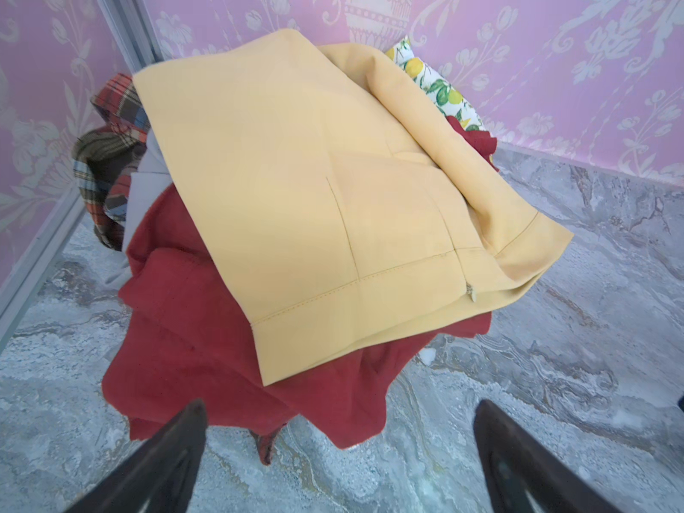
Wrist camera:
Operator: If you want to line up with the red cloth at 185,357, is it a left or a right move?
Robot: Left.
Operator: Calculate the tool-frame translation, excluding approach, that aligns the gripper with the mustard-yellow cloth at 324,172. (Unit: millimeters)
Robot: 10 mm left; 37 mm up.
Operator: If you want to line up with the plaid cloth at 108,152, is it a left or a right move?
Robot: Left.
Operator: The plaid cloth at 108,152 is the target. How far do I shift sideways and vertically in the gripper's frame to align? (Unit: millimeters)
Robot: 213 mm left; 45 mm up.
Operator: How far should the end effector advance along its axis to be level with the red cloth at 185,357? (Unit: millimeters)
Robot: 91 mm.
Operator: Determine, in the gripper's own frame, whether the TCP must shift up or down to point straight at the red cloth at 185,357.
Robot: Down.
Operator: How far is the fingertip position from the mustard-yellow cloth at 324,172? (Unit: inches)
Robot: 7.0 in.
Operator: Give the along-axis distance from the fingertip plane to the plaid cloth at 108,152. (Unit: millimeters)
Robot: 220 mm.
